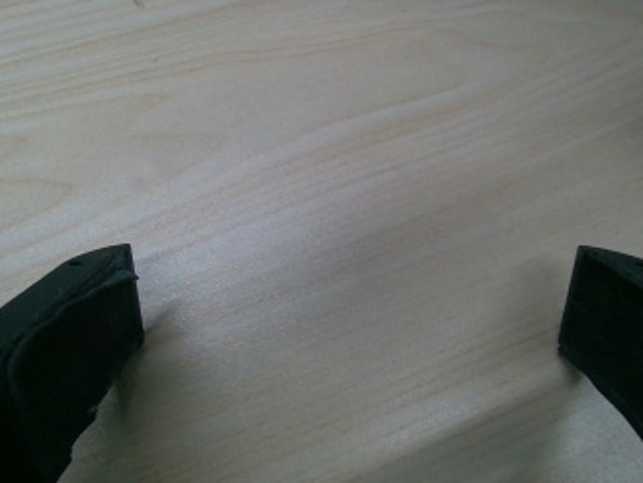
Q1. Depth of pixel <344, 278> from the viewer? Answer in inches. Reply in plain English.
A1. Along the camera's viewing axis, pixel <344, 278> is 4 in out.

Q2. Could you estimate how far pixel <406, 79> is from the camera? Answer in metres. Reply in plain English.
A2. Pixel <406, 79> is at a depth of 0.13 m.

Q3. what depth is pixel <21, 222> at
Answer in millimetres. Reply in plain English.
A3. The distance from the camera to pixel <21, 222> is 111 mm.

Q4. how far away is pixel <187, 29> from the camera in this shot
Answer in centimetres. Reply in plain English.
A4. From where the picture was taken, pixel <187, 29> is about 14 cm away.

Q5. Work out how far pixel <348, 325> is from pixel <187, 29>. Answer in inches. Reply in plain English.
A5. The direct distance between pixel <348, 325> and pixel <187, 29> works out to 4 in.

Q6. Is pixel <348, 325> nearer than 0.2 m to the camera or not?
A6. Yes.

